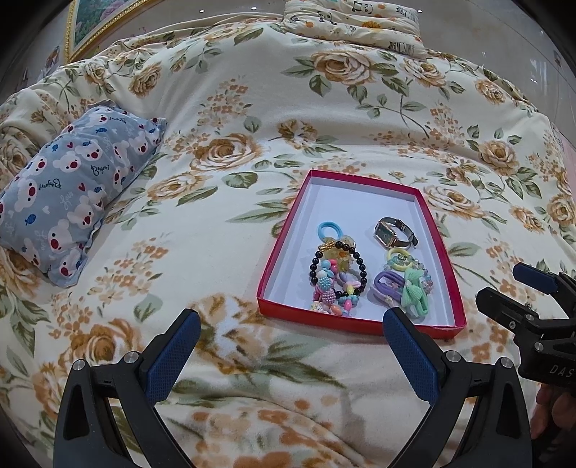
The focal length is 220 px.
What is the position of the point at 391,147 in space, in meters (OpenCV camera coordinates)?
(0.271, -0.271, 0.520)

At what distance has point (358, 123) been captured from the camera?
498 mm

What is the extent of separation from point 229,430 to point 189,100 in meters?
0.710

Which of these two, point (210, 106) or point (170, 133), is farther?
point (170, 133)

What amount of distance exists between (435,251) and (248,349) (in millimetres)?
267

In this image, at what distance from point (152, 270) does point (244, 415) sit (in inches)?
9.64

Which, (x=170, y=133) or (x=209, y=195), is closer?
(x=209, y=195)

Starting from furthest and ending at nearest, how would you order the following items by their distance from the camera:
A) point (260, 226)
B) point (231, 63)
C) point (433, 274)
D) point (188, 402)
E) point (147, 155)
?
point (147, 155)
point (231, 63)
point (260, 226)
point (433, 274)
point (188, 402)

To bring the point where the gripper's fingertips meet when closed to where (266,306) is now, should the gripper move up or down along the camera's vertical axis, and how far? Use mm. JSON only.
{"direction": "down", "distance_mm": 21}

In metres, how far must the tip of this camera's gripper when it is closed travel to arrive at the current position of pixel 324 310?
0.084

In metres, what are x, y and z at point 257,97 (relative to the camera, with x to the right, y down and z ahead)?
(-0.088, -0.384, 0.474)

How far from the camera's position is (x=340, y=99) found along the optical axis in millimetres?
476

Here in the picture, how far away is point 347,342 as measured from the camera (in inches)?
7.51

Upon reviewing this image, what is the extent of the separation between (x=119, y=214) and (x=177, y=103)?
1.206 ft

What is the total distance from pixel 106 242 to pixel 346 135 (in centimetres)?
62.8

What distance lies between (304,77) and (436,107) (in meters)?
0.395

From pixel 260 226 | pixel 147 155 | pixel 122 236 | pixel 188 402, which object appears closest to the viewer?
pixel 188 402

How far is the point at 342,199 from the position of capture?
36.8cm

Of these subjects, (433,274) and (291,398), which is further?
(433,274)

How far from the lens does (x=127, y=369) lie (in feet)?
0.181

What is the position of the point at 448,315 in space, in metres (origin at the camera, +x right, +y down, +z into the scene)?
(0.175, 0.076, 0.194)

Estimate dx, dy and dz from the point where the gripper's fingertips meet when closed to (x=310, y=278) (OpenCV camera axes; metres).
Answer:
(0.021, 0.000, 0.115)

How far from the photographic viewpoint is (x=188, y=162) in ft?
1.672

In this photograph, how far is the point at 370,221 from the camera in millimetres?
326

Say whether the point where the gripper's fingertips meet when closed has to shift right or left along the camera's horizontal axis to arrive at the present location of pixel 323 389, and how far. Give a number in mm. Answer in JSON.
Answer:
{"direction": "right", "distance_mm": 27}

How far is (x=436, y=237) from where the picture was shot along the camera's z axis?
10.45 inches

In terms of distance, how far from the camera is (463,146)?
18.57 inches
